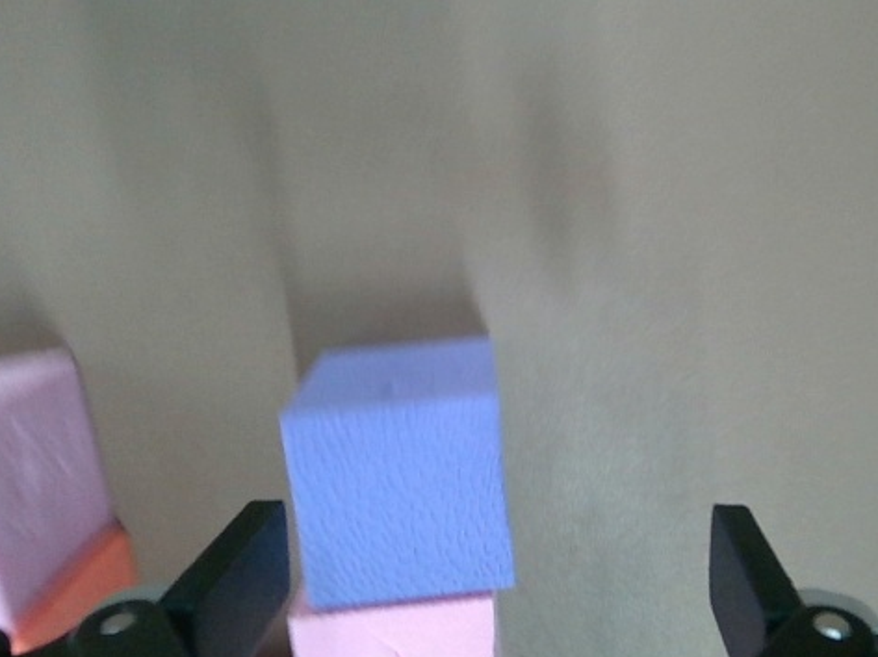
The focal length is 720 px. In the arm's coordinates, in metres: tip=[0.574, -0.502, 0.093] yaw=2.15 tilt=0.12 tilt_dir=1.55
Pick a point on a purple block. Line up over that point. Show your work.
Purple block: at (392, 427)
Where the gripper would land: (494, 480)
Error right in the image ≈ -0.027 m
Error up in the image ≈ 0.018 m
Image right, in the arm's axes = (cos(yaw), sin(yaw)) = (cos(2.15), sin(2.15)) = (-0.547, 0.837)
Image up, in the arm's axes = (-sin(yaw), cos(yaw)) = (-0.837, -0.547)
Move = error right · image right + error up · image up = -0.027 · (-0.547, 0.837) + 0.018 · (-0.837, -0.547) = (0.000, -0.032) m
Target = tip + move = (0.574, -0.502) + (0.000, -0.032) = (0.574, -0.534) m
Distance to move = √(0.000² + (-0.032)²) = 0.032 m
Already lined up (within 0.02 m)? 0.032 ≥ 0.02, so no
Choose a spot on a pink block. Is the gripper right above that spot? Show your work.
Pink block: at (25, 479)
Where the gripper would land: (494, 480)
Error right in the image ≈ -0.141 m
Error up in the image ≈ -0.005 m
Image right, in the arm's axes = (cos(yaw), sin(yaw)) = (cos(2.15), sin(2.15)) = (-0.547, 0.837)
Image up, in the arm's axes = (-sin(yaw), cos(yaw)) = (-0.837, -0.547)
Move = error right · image right + error up · image up = -0.141 · (-0.547, 0.837) + (-0.005) · (-0.837, -0.547) = (0.081, -0.115) m
Target = tip + move = (0.574, -0.502) + (0.081, -0.115) = (0.655, -0.617) m
Distance to move = √(0.081² + (-0.115)²) = 0.141 m
Lined up (within 0.02 m)? 0.141 ≥ 0.02, so no
